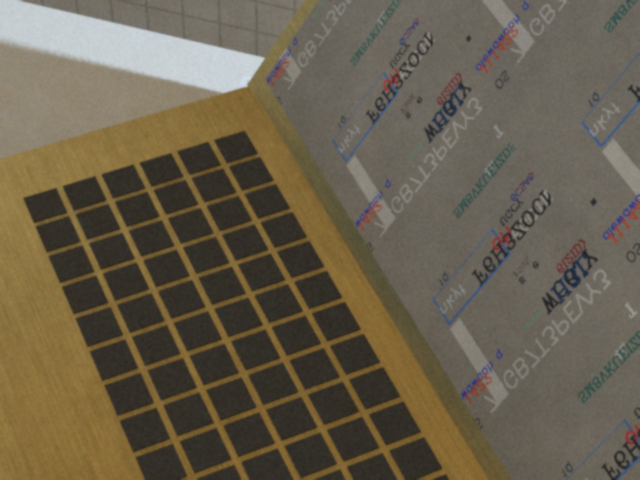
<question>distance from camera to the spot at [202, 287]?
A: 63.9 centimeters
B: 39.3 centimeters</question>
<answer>A</answer>
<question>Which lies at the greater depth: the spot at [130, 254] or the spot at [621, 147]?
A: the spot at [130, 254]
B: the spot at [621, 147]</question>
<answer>A</answer>
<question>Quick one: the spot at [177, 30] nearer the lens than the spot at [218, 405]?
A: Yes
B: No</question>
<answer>B</answer>
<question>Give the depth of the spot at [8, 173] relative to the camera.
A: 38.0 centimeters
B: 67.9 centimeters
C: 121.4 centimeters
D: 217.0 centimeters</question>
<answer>B</answer>
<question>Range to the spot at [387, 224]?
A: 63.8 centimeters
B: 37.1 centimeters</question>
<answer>A</answer>
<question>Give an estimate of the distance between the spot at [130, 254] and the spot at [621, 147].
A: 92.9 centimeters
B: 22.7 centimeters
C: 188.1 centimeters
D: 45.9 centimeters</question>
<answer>B</answer>
